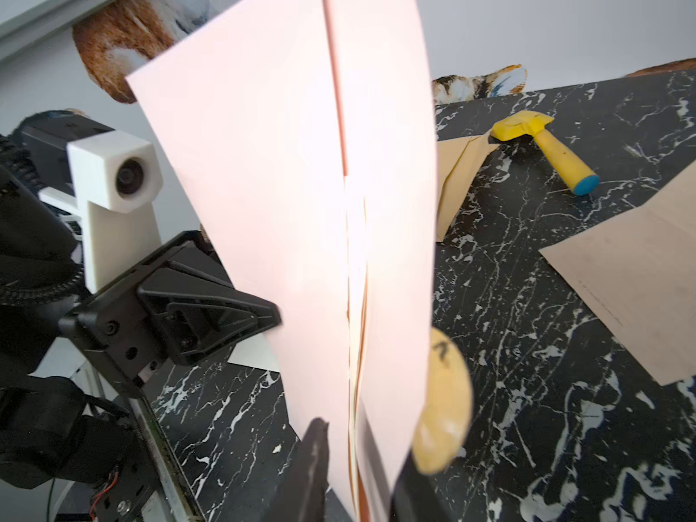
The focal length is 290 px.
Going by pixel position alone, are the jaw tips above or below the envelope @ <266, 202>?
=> below
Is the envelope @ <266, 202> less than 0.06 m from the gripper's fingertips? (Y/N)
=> N
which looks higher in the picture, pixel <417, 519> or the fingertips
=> the fingertips
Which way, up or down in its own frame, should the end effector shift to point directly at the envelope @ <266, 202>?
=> up
